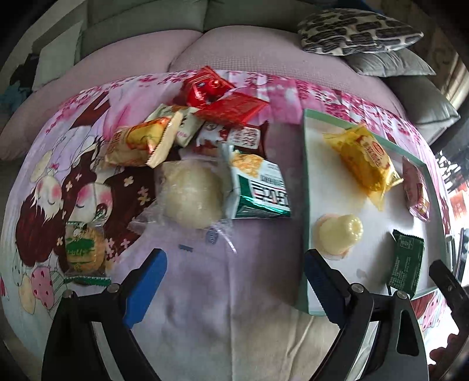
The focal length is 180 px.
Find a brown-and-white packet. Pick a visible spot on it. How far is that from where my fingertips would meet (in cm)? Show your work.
Where the fingertips would meet: at (233, 248), depth ≈ 13.1 cm
Brown-and-white packet: at (234, 138), depth ≈ 17.6 cm
Forward = object depth − fingertip depth = 17.6 − 13.1 = 4.5 cm
Right of the fingertips ≈ 0.1 cm
Down from the fingertips ≈ -10.0 cm
Total distance = √(forward² + right² + down²) = √(4.5² + 0.1² + (-10.0)²) = 11.0 cm
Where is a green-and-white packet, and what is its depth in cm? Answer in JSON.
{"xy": [261, 188], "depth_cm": 13.9}
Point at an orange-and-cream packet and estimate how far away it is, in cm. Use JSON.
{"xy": [141, 144], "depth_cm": 14.6}
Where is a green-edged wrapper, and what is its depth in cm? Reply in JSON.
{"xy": [83, 252], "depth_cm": 12.4}
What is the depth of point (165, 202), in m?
0.123
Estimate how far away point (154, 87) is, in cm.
24.7
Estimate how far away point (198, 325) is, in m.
0.127
